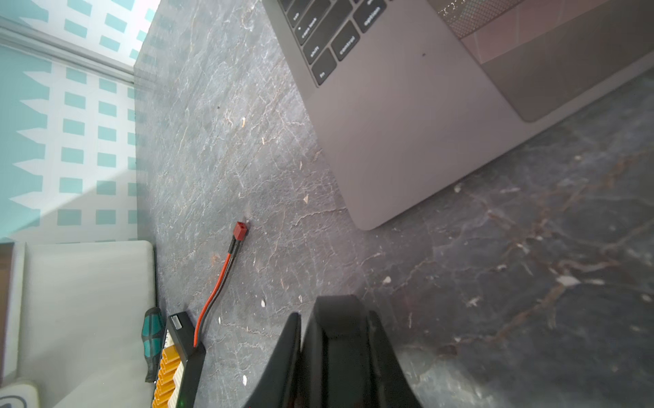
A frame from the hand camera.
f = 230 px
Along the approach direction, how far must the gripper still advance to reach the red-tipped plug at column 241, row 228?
Roughly 105 mm.
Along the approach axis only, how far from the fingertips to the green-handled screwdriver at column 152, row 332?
Roughly 132 mm.
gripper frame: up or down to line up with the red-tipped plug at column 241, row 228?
Down.
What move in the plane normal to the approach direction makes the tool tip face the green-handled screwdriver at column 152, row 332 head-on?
236 mm to the left, 196 mm down.
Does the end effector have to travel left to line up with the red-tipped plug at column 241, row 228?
Yes.
